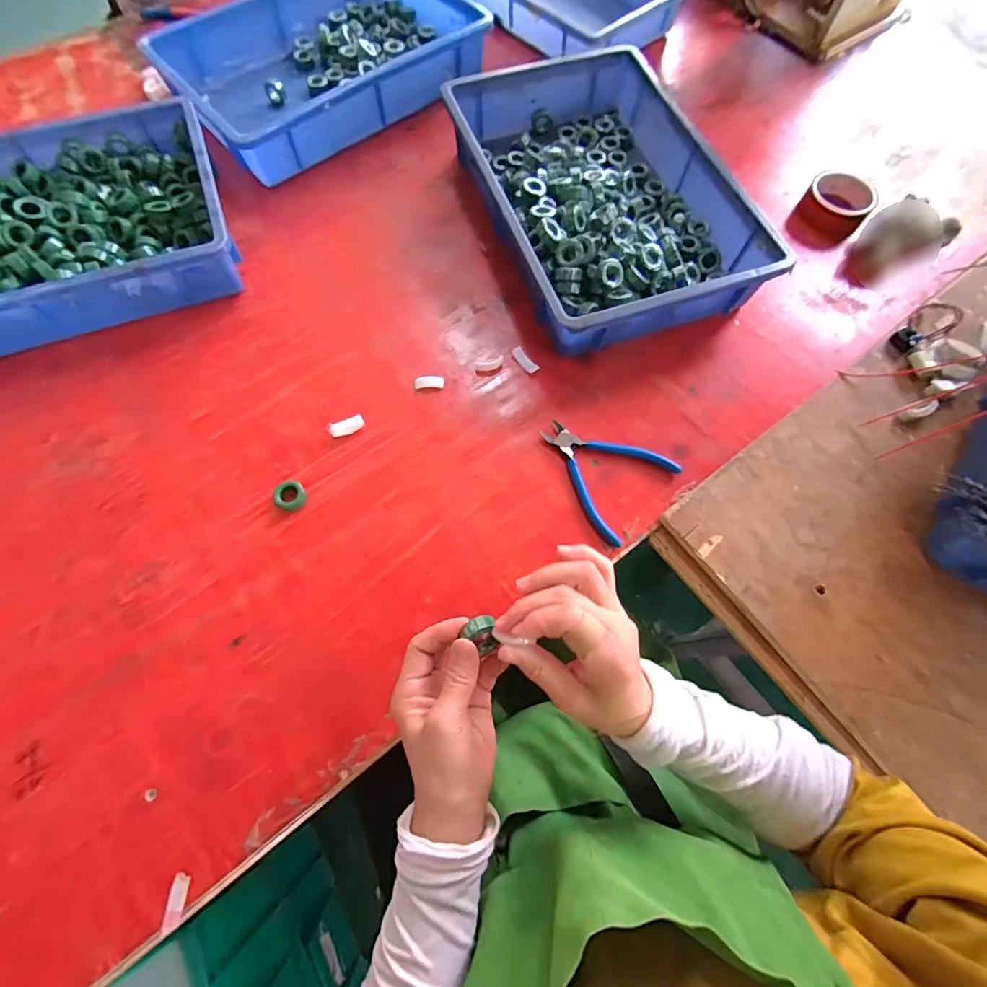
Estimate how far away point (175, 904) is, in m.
0.372
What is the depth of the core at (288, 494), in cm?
49.2
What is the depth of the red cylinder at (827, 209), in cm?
65.3
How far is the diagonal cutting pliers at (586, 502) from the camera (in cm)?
51.2
